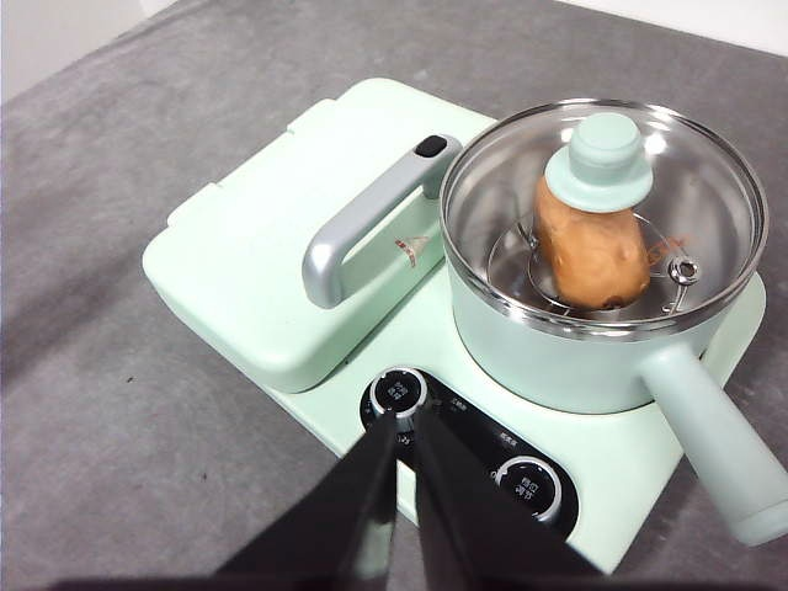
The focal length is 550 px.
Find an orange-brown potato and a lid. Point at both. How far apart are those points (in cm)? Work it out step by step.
Orange-brown potato: at (595, 251), depth ≈ 27.5 cm
Lid: at (702, 216), depth ≈ 28.8 cm
Offset across the image ≈ 6.2 cm
Depth offset = 28.8 − 27.5 = 1.3 cm
Distance = √(offset across the image² + depth offset²) = √(6.2² + 1.3²) = 6.3 cm
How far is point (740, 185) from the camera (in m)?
0.273
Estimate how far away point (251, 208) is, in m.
0.391
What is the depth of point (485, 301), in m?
0.264
